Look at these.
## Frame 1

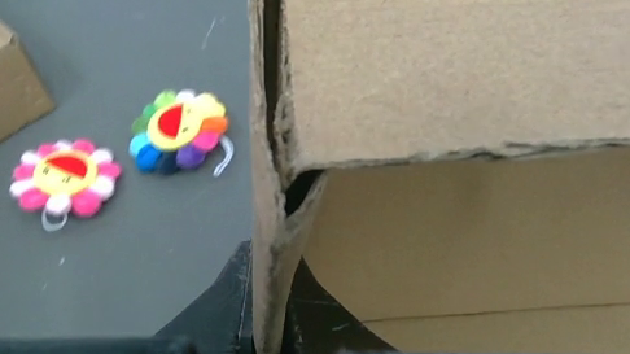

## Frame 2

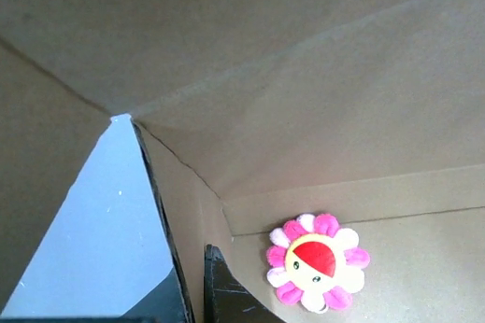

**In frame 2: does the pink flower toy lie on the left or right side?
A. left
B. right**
B. right

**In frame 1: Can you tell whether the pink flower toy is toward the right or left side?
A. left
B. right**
A. left

